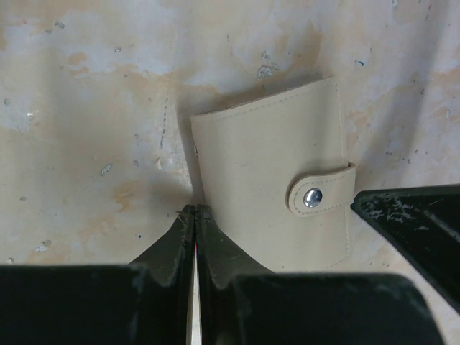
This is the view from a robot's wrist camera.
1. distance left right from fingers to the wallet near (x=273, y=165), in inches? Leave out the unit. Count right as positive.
1.4
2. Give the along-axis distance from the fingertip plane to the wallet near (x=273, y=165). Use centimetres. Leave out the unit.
1.2
